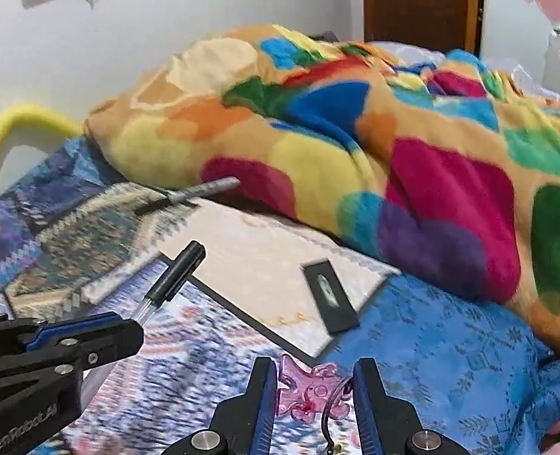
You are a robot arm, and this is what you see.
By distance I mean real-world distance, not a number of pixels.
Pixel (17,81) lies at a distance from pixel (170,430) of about 127.0 centimetres.
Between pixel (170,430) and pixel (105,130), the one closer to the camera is pixel (170,430).
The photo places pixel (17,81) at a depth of 94.5 centimetres.
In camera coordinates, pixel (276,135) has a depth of 44.2 centimetres.
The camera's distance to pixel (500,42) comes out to 144.7 centimetres.
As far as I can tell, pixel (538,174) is 29.6 centimetres from the camera.
